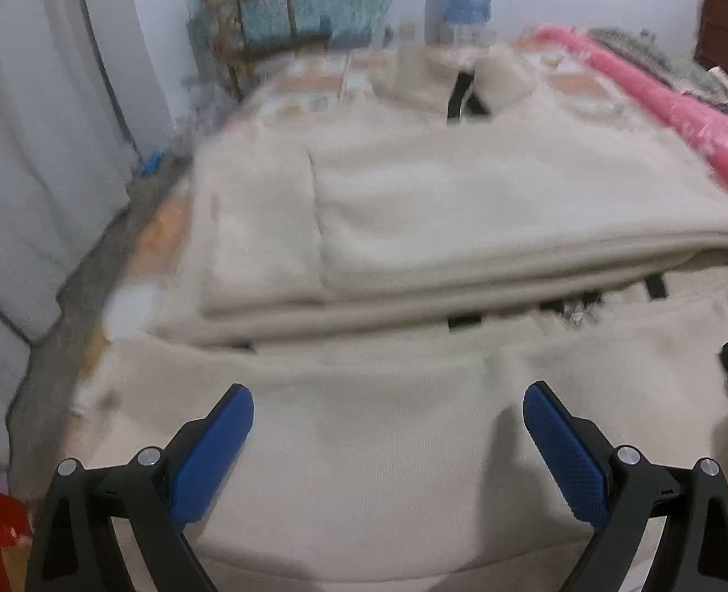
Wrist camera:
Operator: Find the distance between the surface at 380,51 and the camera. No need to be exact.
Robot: 49 cm
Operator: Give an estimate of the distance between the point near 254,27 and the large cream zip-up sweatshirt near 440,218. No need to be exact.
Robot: 202 cm
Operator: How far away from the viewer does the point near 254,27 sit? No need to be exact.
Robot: 138 cm
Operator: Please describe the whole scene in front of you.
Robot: A cream garment with some dark details is spread over a surface covered in a patterned cloth, with pink fabric along the right side. A pale curtain or cloth hangs on the left, and there are blurry blue items against the wall at the back. My two black gripper fingers with blue pads reach in from the bottom of the view.
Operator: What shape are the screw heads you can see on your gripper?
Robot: Round
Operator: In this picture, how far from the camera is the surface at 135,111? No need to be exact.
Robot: 122 cm
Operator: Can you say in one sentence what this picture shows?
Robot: A cream-coloured garment is laid out on a patterned surface in front of my two blue-padded gripper fingers.
